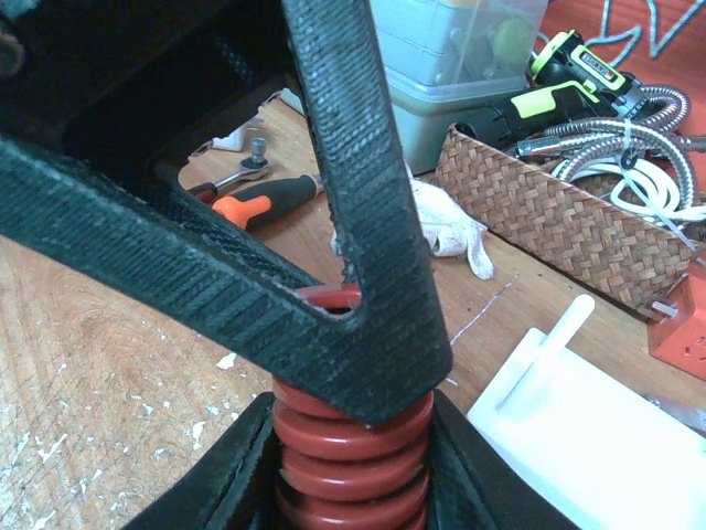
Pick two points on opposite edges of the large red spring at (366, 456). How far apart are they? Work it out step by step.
Physical size ≈ 2.5 cm
Opposite edges: (282, 454), (426, 458)
Size in the image = √((426 - 282)² + (458 - 454)²) = 144 px
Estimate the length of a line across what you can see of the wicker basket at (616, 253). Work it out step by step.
Physical size ≈ 24.9 cm
Opposite edges: (443, 147), (678, 276)
Size in the image = √((678 - 443)² + (276 - 147)²) = 268 px
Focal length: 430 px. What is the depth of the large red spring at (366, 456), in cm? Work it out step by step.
Distance = focal length × physical size / size in the image = 430 × 2.5 / 144 = 7.5 cm
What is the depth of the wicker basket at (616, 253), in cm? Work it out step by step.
Distance = focal length × physical size / size in the image = 430 × 24.9 / 268 = 40.0 cm
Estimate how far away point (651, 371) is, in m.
0.360
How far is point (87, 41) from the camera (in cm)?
4.8
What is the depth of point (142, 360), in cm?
27.5
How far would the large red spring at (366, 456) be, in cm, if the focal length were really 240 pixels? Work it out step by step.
Distance = focal length × physical size / size in the image = 240 × 2.5 / 144 = 4.2 cm
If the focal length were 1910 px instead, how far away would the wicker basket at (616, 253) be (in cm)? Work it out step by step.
Distance = focal length × physical size / size in the image = 1910 × 24.9 / 268 = 177.5 cm
